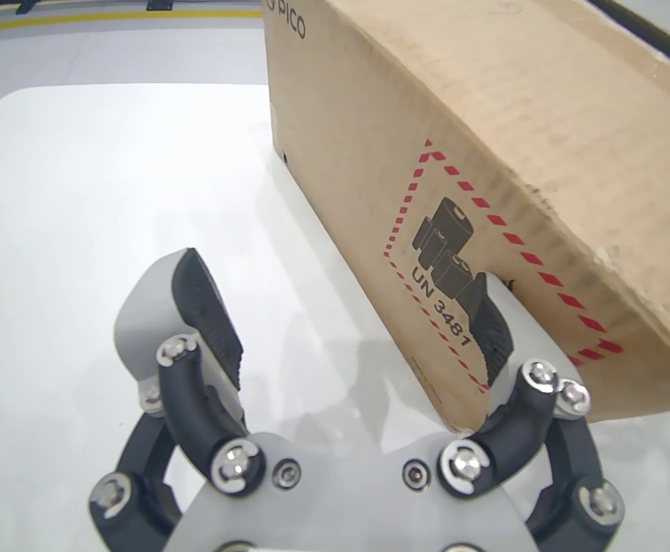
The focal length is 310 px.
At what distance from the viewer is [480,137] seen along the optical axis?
0.097 m

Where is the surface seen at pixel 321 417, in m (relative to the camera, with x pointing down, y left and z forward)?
(0.092, 0.009, 0.204)

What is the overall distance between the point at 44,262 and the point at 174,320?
0.238 m

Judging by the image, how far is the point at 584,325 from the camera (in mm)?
92

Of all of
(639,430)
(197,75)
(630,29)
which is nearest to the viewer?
(630,29)

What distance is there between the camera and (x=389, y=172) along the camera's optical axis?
0.483 feet

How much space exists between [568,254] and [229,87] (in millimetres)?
394

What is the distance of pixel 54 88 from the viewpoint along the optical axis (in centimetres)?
32.7

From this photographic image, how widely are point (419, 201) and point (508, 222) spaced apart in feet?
0.144

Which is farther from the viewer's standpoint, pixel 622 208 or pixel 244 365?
pixel 244 365

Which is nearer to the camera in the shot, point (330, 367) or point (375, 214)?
point (375, 214)

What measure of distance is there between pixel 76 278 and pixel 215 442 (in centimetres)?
23.8

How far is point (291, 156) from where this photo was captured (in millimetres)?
266

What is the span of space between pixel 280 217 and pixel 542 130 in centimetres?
21.4

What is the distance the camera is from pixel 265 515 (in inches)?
2.31

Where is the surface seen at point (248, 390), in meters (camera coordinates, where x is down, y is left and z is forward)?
(0.075, 0.056, 0.208)

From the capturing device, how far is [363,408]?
8.17 inches

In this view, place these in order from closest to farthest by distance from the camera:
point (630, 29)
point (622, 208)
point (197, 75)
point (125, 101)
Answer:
point (622, 208), point (630, 29), point (125, 101), point (197, 75)

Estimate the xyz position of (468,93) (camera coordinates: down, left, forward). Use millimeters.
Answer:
(-66, -48, 104)

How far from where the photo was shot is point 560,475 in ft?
0.222

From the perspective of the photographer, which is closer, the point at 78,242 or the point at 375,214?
the point at 375,214

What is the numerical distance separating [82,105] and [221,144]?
0.164 metres

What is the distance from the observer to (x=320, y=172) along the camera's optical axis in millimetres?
225
